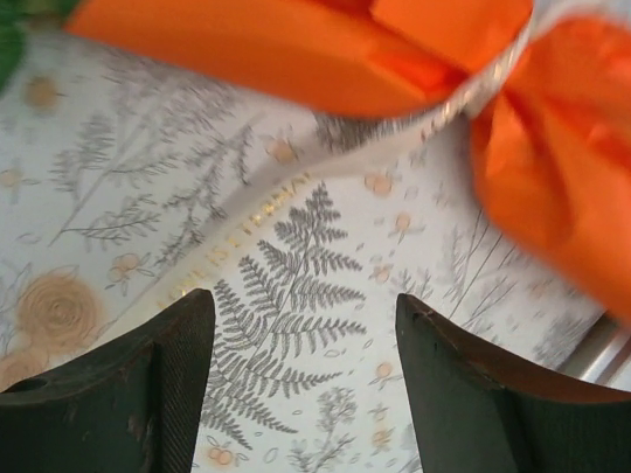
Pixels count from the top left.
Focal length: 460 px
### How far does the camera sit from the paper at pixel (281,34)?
About 206 millimetres.

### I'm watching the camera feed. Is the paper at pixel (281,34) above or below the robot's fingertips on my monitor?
The paper at pixel (281,34) appears above the robot's fingertips in the photo.

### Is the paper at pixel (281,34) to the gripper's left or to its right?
Hmm, left.

